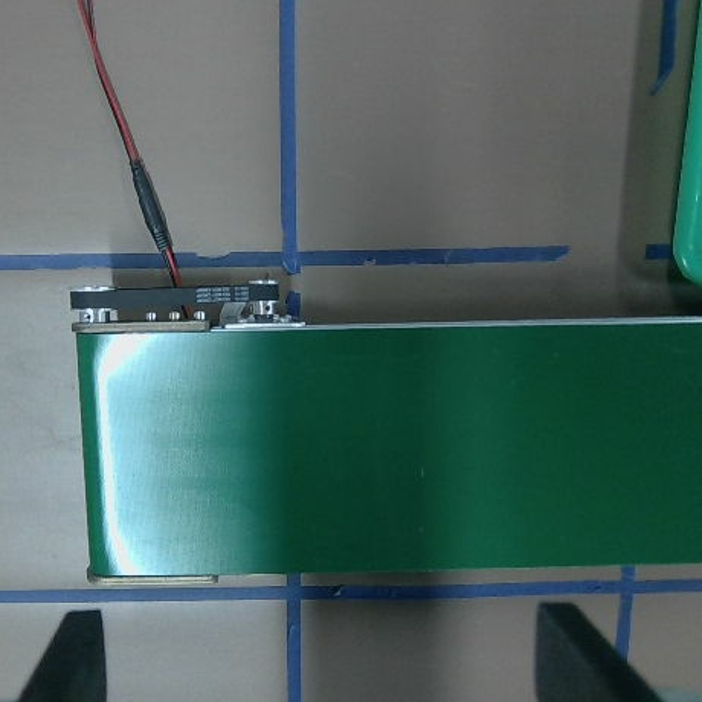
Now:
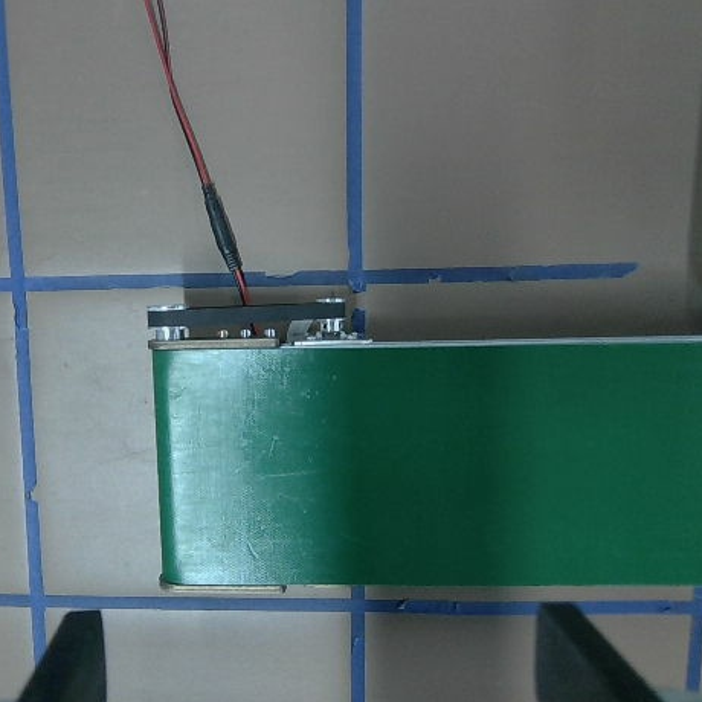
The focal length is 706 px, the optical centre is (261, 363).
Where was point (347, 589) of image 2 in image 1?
[282, 577]
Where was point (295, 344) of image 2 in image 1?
[226, 327]
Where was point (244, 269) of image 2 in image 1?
[175, 249]
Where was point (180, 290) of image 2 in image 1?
[107, 271]
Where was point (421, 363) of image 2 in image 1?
[355, 347]
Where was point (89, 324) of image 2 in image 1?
[11, 306]
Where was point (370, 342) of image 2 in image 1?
[303, 325]
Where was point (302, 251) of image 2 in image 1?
[235, 231]
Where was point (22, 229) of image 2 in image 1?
out of view
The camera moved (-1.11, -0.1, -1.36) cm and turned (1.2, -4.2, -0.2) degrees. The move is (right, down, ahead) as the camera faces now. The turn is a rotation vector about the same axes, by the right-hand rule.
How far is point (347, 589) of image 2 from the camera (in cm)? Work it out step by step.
In image 1: (282, 577)
Lens distortion: small
Corrected for the turn = (282, 577) rotated by (-1.2, 4.2, 0.2) degrees = (334, 595)
Disparity in x = 334 - 347 = -13 px
Pixels from centre = 334 - 261 = 73 px
Depth = (focal length * move right - pixels from centre * move ahead) / disparity = (706 * (-1.11) - 73 * (-1.36)) / (-13) = (-783.66 - (-99.28)) / (-13) = -684.38 / (-13) = 52.6 cm
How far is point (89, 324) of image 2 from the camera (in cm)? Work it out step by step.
In image 1: (11, 306)
Lens distortion: small
Corrected for the turn = (11, 306) rotated by (-1.2, 4.2, 0.2) degrees = (68, 321)
Disparity in x = 68 - 89 = -21 px
Pixels from centre = 68 - 261 = -193 px
Depth = (focal length * move right - pixels from centre * move ahead) / disparity = (706 * (-1.11) - (-193) * (-1.36)) / (-21) = (-783.66 - 262.48) / (-21) = -1046.14 / (-21) = 49.8 cm
